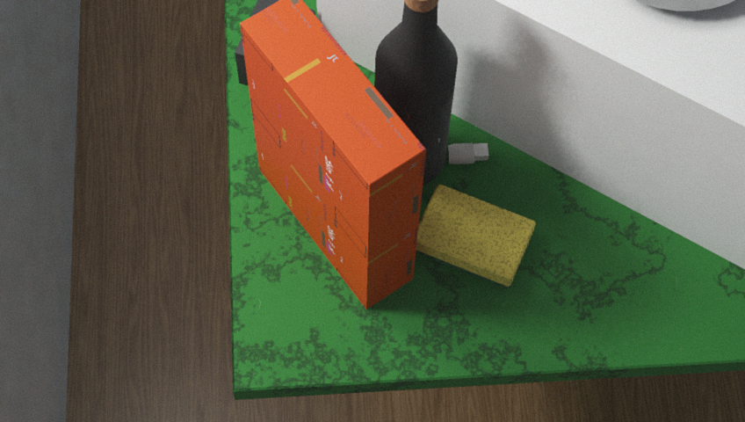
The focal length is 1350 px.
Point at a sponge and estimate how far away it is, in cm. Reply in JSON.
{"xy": [473, 236], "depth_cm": 133.7}
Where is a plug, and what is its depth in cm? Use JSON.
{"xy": [466, 153], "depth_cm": 138.8}
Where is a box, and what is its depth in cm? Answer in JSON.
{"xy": [334, 149], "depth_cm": 111.9}
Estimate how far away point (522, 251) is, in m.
1.331
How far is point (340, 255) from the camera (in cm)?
130.0
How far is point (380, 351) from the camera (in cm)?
131.2
